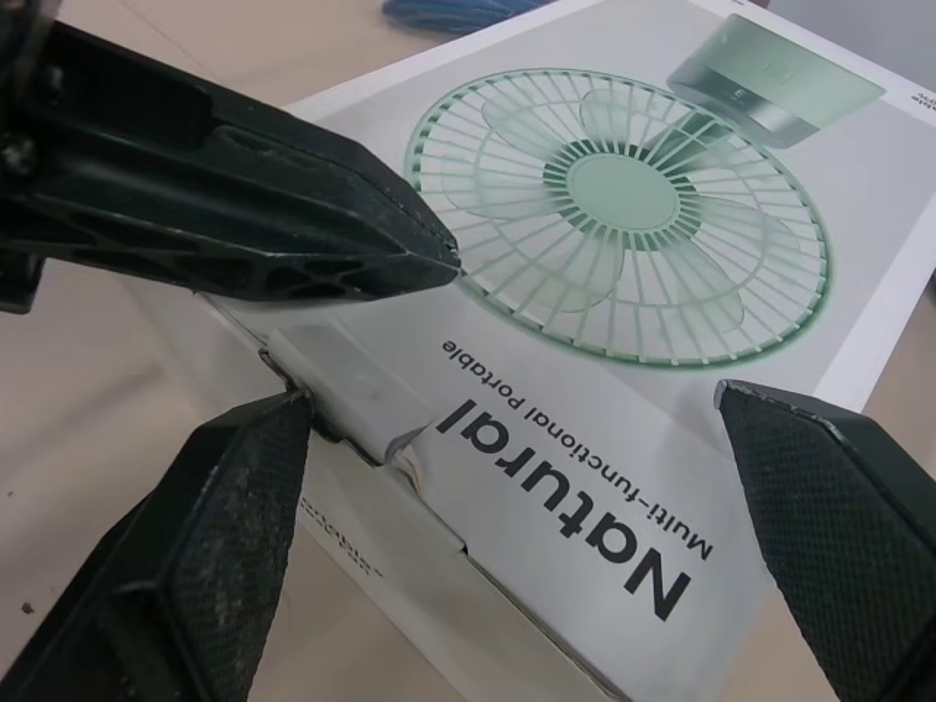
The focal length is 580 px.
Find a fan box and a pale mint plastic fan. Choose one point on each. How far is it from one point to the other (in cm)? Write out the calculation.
Fan box: pixel (531, 497), depth ≈ 9.7 cm
Pale mint plastic fan: pixel (616, 215), depth ≈ 14.2 cm
Gap in the image plane ≈ 6.4 cm
Depth gap = 14.2 - 9.7 = 4.5 cm
Total distance = √(gap in the image plane² + depth gap²) = √(6.4² + 4.5²) = 7.8 cm
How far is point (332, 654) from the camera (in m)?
0.16
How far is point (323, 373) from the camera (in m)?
0.10
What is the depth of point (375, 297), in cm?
11.0
